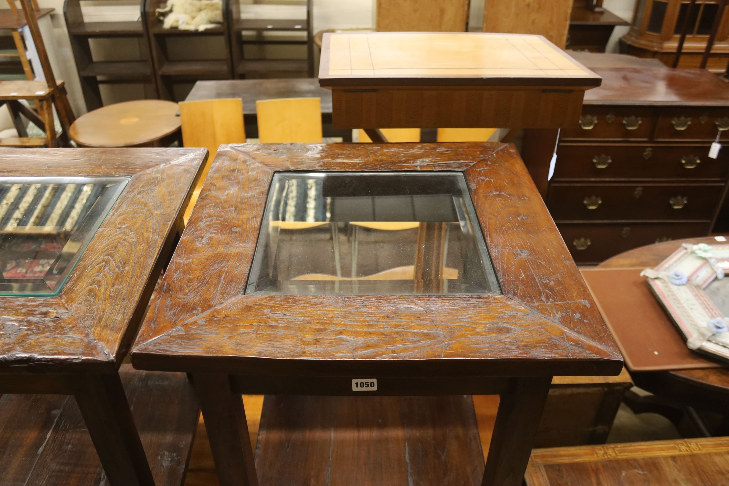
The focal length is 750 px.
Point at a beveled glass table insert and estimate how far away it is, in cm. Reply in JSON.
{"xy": [370, 237], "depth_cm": 132.2}
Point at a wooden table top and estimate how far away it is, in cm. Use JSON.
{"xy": [372, 325], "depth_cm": 112.7}
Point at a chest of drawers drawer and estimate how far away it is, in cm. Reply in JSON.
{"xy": [634, 202], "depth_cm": 240.5}
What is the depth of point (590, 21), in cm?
314.0
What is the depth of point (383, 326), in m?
1.124
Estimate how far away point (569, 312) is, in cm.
115.1
